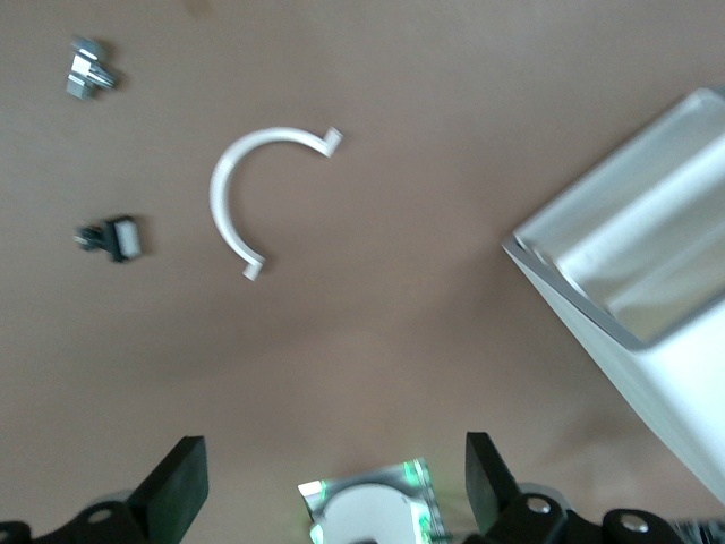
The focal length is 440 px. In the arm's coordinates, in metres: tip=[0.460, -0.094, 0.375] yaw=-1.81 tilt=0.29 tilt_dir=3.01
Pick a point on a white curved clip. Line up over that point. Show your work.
White curved clip: pixel (325, 146)
Going straight down, the gripper lands at: (345, 212)
Error right in the image: about -0.018 m
Error up in the image: about 0.077 m
Image right, in the arm's axes = (cos(yaw), sin(yaw)) = (cos(-1.81), sin(-1.81)) = (-0.237, -0.972)
Image up, in the arm's axes = (-sin(yaw), cos(yaw)) = (0.972, -0.237)
Move = error right * image right + error up * image up = -0.018 * (-0.237, -0.972) + 0.077 * (0.972, -0.237) = (0.079, -0.001) m
Goal = tip + move = (0.460, -0.094) + (0.079, -0.001) = (0.539, -0.095) m
Distance to move = sqrt(0.079^2 + (-0.001)^2) = 0.079 m
Lined up before the move (within 0.02 m)? 0.079 >= 0.02, so no
